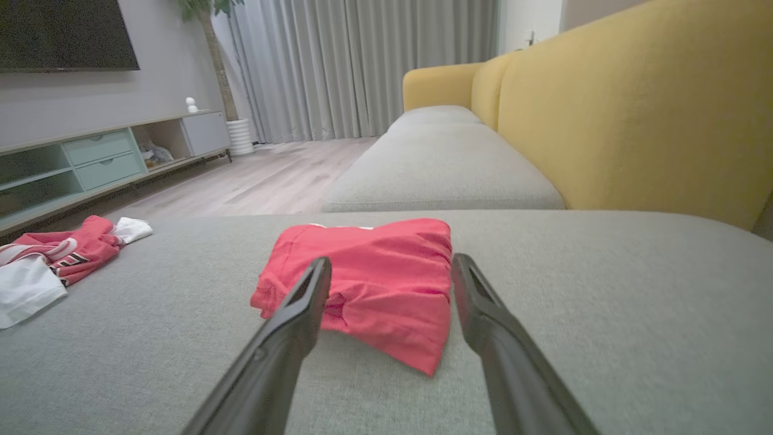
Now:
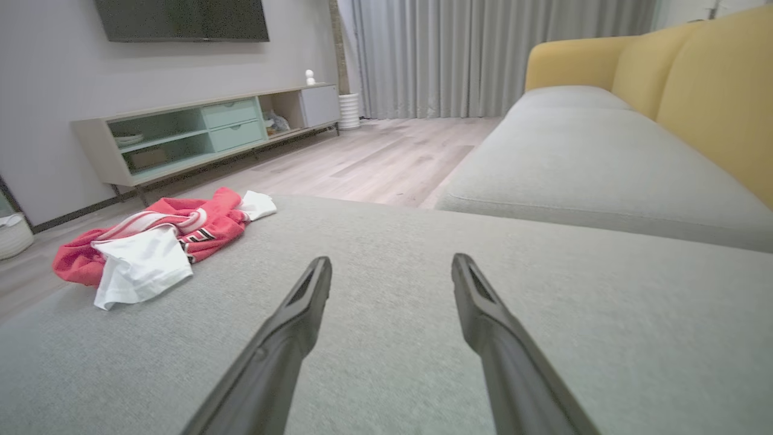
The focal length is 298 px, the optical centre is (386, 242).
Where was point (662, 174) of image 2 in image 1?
[480, 168]
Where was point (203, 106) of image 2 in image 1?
[63, 141]
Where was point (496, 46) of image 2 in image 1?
[375, 73]
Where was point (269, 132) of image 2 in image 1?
[149, 164]
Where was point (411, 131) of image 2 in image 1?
[308, 153]
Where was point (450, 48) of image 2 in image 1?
[334, 75]
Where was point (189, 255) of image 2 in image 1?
[62, 278]
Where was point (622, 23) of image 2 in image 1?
[474, 52]
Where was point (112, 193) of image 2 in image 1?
out of view
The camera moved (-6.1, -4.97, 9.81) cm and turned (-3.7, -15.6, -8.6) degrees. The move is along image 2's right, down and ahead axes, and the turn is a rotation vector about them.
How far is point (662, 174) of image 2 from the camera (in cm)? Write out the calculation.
Match in image 1: (480, 168)
Lens distortion: too large to triangulate
Estimated depth ≈ 52.8 cm
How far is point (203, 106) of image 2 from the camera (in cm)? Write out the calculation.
Match in image 1: (63, 141)
Lens distortion: too large to triangulate
Estimated depth ≈ 187.3 cm
